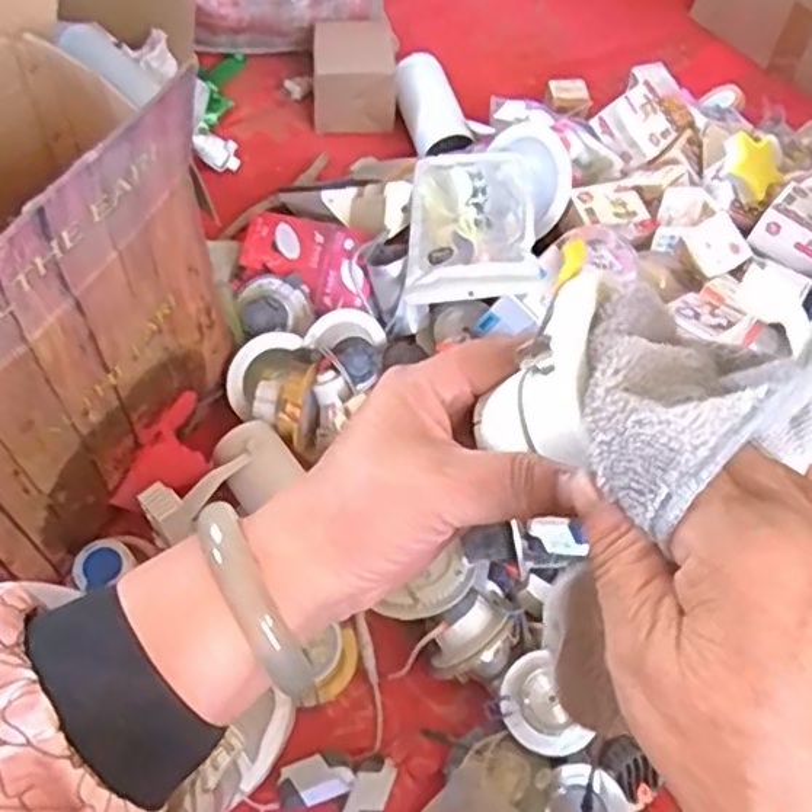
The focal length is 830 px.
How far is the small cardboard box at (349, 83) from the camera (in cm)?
113.6
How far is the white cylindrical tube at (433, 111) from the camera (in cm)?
110.8
